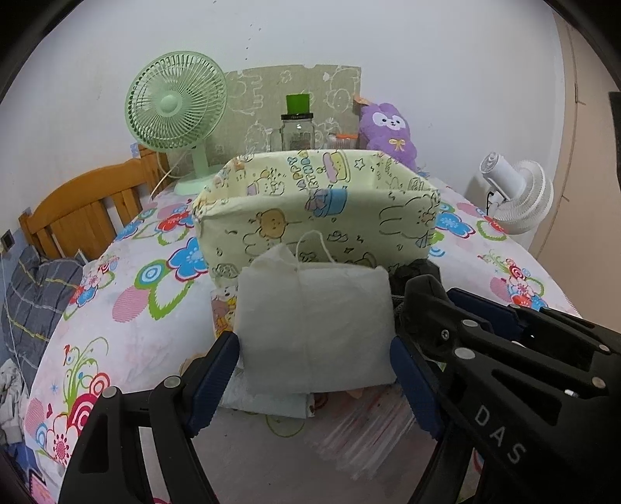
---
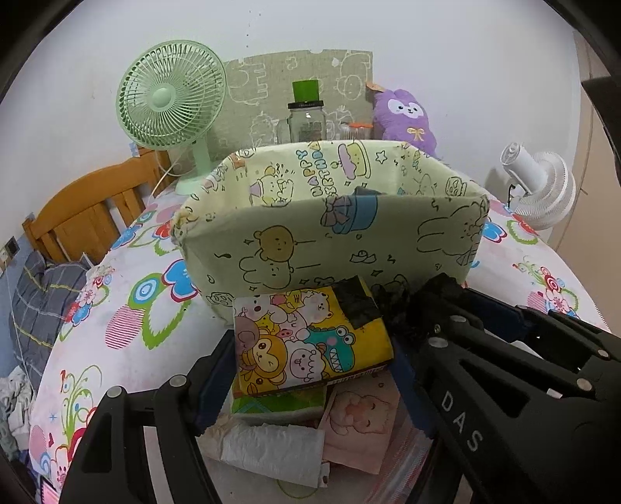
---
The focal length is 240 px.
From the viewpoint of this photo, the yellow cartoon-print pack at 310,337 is 4 in away.
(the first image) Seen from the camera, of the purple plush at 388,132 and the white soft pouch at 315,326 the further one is the purple plush.
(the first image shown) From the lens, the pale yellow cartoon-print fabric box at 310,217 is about 7 in away.
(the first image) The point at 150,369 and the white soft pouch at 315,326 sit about 6 in from each other.
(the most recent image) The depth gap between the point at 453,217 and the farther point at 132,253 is 7 in.
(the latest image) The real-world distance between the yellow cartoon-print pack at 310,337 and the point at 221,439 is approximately 3 in.
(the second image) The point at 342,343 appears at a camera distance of 4 in.
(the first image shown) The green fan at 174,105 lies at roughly 12 in from the camera.
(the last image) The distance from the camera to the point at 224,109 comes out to 18 in.
